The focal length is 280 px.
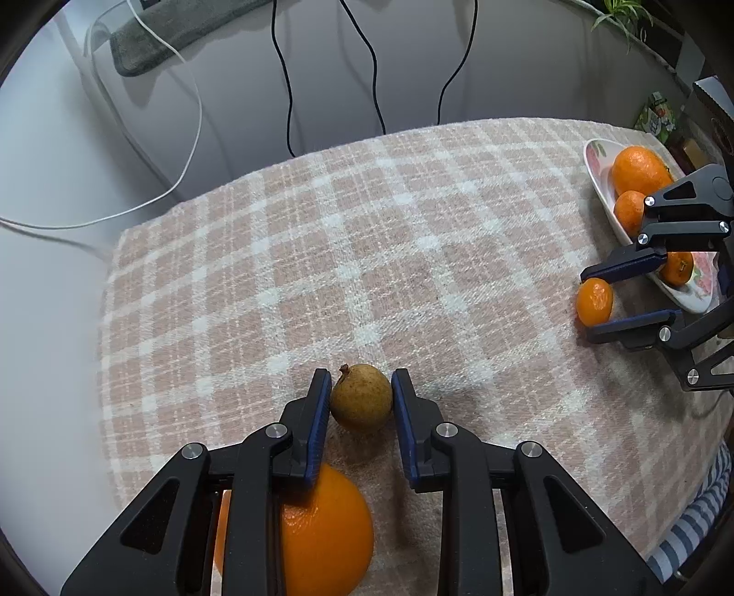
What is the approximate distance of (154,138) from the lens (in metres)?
0.250

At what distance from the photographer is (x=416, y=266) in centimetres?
15.4

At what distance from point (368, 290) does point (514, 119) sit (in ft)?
0.818

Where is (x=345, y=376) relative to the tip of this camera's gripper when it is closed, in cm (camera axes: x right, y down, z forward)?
(-0.6, -0.5, -1.6)

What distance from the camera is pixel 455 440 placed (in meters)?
0.072

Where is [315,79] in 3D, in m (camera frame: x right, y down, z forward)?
(-0.059, -0.293, 0.275)

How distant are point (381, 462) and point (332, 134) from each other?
415 millimetres

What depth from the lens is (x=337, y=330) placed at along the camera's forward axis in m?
0.144

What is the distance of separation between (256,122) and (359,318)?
332 millimetres

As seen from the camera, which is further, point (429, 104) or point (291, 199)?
point (429, 104)

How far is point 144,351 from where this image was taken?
14.8 centimetres

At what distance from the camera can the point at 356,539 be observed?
6.9cm

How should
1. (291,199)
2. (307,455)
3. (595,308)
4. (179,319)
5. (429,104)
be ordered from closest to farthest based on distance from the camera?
(307,455), (595,308), (179,319), (291,199), (429,104)

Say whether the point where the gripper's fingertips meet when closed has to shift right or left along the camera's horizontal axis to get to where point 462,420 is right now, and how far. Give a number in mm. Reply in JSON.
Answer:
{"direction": "right", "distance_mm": 48}

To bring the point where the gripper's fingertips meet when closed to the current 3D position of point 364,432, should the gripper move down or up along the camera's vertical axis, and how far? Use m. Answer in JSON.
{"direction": "down", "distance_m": 0.019}

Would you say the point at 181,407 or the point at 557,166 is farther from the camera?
the point at 557,166

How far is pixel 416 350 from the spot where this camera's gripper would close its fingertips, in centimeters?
3.1

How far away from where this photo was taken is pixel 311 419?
85mm

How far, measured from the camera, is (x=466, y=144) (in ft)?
0.641

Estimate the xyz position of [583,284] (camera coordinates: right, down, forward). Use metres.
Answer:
(0.128, -0.012, 0.125)

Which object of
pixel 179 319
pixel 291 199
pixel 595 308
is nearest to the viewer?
pixel 595 308

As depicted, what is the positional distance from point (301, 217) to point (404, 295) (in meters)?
0.085

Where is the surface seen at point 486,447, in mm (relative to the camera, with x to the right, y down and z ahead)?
(38, 44, 73)

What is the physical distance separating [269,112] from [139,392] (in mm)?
355

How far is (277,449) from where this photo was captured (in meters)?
0.072

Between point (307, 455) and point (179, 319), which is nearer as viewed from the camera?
point (307, 455)
